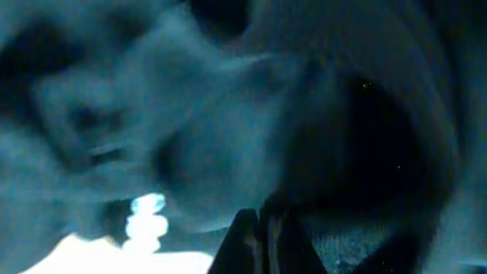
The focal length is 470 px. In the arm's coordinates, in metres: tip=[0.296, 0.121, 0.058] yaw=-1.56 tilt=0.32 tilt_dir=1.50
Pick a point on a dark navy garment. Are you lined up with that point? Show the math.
Dark navy garment: pixel (374, 15)
Going straight down, the gripper lands at: (313, 128)
Offset right in the image ≈ 0.015 m
Offset up in the image ≈ 0.041 m
Image right, in the arm's axes = (cos(yaw), sin(yaw)) = (cos(-1.56), sin(-1.56)) = (0.011, -1.000)
Image up, in the arm's axes = (-sin(yaw), cos(yaw)) = (1.000, 0.011)
Move = offset right · image right + offset up · image up = 0.015 · (0.011, -1.000) + 0.041 · (1.000, 0.011) = (0.041, -0.015) m
Goal = tip + move = (0.296, 0.121) + (0.041, -0.015) = (0.337, 0.106) m
Length of the move = √(0.041² + (-0.015)²) = 0.044 m
Lined up (within 0.02 m)? 0.044 ≥ 0.02, so no
